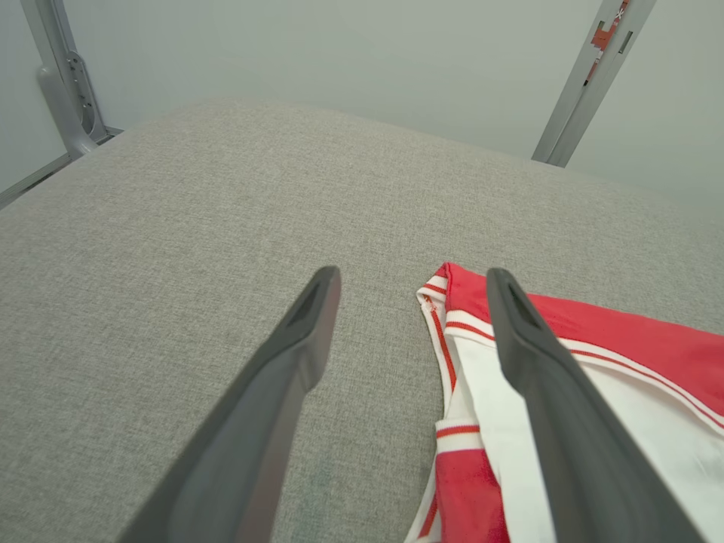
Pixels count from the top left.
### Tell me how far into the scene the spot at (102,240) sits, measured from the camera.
25.0 cm

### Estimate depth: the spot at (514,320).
8.0 cm

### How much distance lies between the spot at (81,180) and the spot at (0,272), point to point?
10.5 cm

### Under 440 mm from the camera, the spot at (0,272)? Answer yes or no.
yes

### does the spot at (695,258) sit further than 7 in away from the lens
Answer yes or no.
yes

